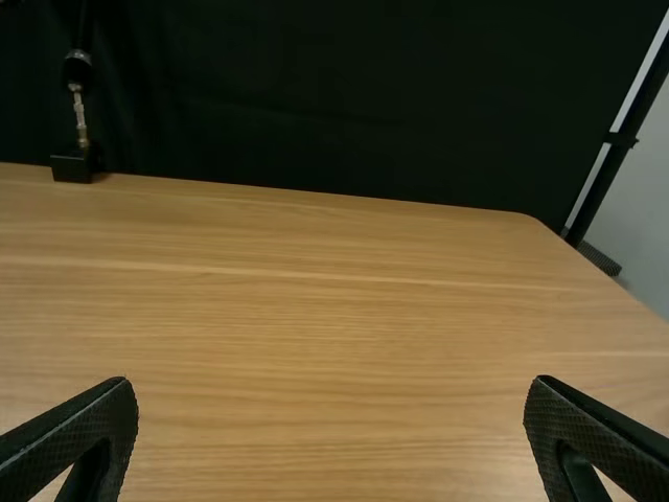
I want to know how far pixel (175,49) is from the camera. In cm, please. Approximately 59.1 centimetres.
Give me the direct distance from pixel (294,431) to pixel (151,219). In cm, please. Approximately 32.1 centimetres.
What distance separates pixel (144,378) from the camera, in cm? Approximately 28.2 centimetres.
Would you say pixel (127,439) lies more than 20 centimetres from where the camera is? No.
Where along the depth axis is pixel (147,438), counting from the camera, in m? Approximately 0.244 metres.
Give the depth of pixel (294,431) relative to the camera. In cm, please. Approximately 26.3 centimetres.
